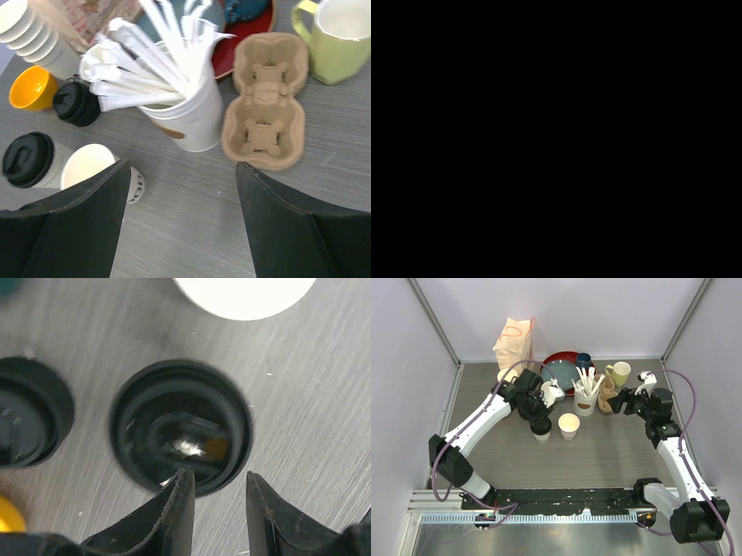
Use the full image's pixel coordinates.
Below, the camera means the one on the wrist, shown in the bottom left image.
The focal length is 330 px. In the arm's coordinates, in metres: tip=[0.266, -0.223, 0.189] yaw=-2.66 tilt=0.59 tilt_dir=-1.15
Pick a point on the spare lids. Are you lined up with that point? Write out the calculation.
Spare lids: at (10, 412)
Where the gripper would land: (216, 445)
Gap right in the image ≈ -0.156 m
Gap up in the image ≈ 0.005 m
Image right, in the arm's axes = (cos(yaw), sin(yaw)) = (cos(-2.66), sin(-2.66)) = (-0.886, -0.463)
Image up, in the arm's axes = (-sin(yaw), cos(yaw)) = (0.463, -0.886)
Move = gap right × image right + gap up × image up = -0.156 × (-0.886, -0.463) + 0.005 × (0.463, -0.886) = (0.141, 0.068) m
Goal = tip + move = (0.266, -0.223) + (0.141, 0.068) = (0.407, -0.155) m
Distance to move = √(0.141² + 0.068²) = 0.157 m
Lined up (within 0.02 m)? 0.157 ≥ 0.02, so no
